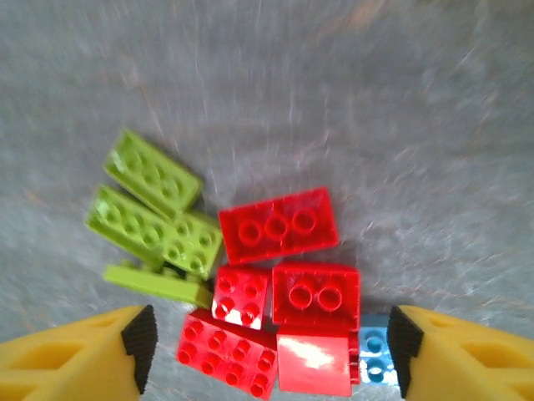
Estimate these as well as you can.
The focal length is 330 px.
Which side of the blue brick located at (374,355), right or left, should a spoon go if it must sit between the blue brick located at (374,355) and the uppermost red brick located at (278,225) in the picture? left
If a robot asked for the leftmost of the blue brick located at (374,355) and the uppermost red brick located at (278,225) picked the blue brick located at (374,355), did it make a mistake? yes
